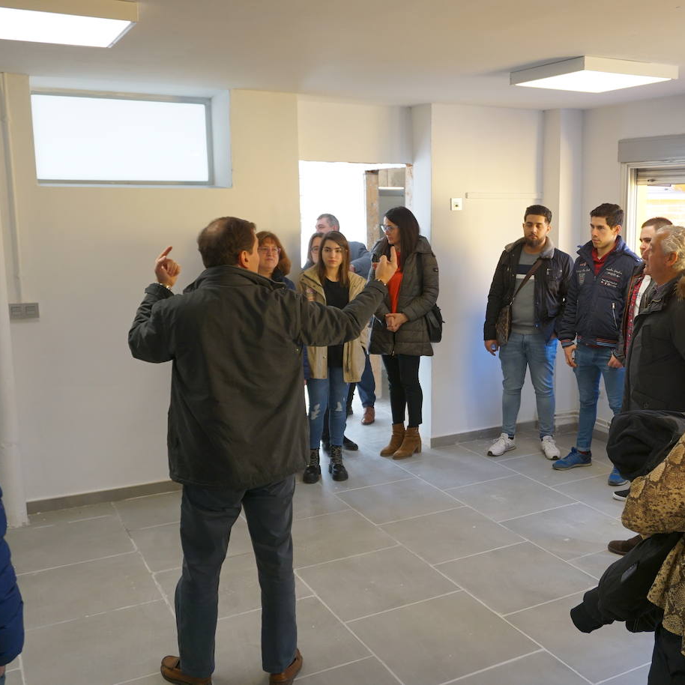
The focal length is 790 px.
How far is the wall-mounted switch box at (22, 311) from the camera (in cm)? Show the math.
Opposite edges: (9, 312), (39, 310)
Real size ≈ 16.4 cm
Size in the image = √((39 − 9)² + (312 − 310)²) = 30 px
Depth = focal length × real size ÷ size in the image = 790 × 16.4 ÷ 30 = 431.9 cm
